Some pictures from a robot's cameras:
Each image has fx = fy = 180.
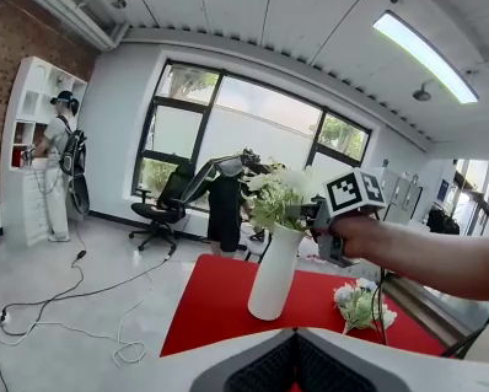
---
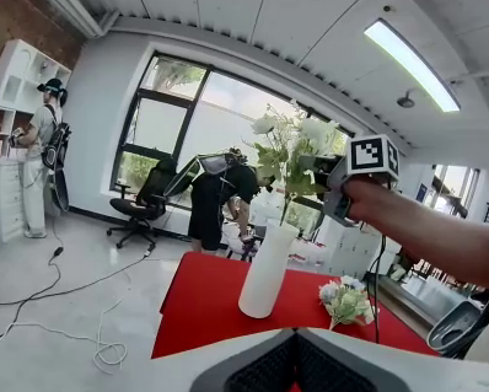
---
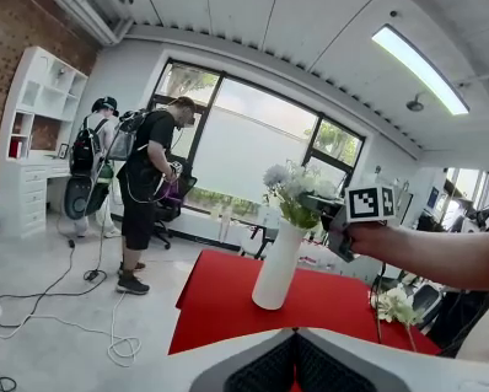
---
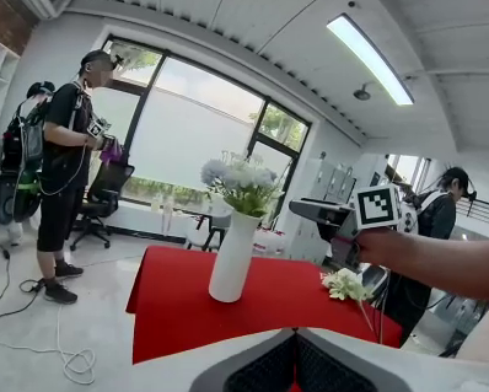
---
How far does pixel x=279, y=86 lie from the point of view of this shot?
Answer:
around 9.4 ft
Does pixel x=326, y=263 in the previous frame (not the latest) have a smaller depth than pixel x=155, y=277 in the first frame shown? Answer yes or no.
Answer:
no
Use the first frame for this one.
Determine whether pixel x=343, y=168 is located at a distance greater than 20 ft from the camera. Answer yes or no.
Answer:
no
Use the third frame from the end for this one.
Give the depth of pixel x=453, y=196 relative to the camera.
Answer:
around 10.0 ft
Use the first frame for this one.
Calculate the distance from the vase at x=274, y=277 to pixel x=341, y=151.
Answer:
around 10.6 ft
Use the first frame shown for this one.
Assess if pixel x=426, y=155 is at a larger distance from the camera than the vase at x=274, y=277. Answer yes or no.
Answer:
yes
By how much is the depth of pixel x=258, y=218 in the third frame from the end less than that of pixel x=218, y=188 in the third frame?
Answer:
2.1 ft
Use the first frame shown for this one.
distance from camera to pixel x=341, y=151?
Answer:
around 9.9 ft
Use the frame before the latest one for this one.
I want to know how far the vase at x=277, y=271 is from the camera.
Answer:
around 1.4 ft
